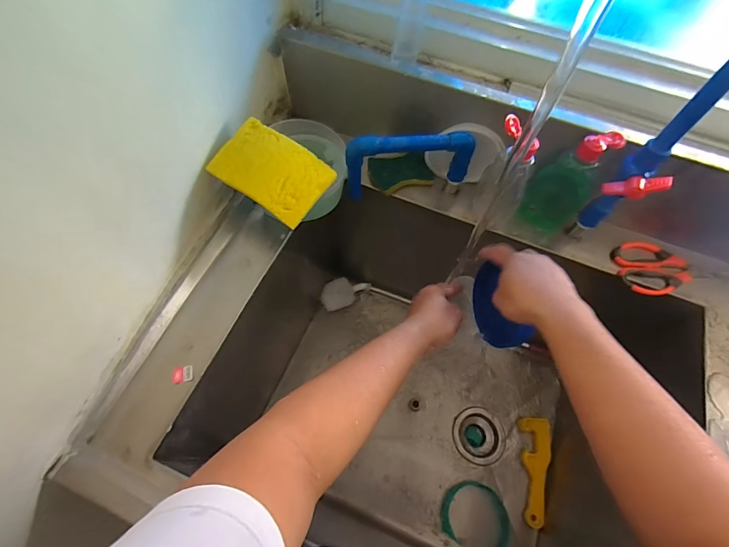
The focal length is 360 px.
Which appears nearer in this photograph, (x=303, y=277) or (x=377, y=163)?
(x=377, y=163)

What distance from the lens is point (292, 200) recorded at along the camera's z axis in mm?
463

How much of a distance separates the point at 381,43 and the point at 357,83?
3.28 inches

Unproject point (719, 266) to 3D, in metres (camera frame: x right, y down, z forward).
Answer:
(0.541, -0.011, 0.545)

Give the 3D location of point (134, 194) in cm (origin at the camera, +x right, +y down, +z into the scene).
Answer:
(-25.9, -8.9, 40.7)

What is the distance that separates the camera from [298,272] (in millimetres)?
827

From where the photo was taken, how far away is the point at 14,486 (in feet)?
1.138

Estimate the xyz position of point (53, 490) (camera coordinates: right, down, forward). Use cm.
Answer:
(-33.9, 23.6, 39.7)

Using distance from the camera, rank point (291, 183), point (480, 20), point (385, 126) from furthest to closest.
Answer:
1. point (385, 126)
2. point (480, 20)
3. point (291, 183)

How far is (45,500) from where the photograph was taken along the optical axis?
39.0cm

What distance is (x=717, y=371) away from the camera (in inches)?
18.83

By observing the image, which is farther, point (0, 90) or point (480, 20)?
point (480, 20)

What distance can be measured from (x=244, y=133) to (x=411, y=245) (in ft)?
1.567

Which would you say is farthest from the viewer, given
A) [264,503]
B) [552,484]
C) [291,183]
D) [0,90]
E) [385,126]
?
[552,484]

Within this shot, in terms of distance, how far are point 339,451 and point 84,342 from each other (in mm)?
295

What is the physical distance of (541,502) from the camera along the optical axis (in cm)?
72.1

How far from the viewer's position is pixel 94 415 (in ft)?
1.365

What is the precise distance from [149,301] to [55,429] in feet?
0.520

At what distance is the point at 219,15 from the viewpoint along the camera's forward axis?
17.81 inches

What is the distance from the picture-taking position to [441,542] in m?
0.693

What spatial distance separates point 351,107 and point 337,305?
0.439 meters

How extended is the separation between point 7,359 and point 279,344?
551mm

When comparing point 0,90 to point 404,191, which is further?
point 404,191
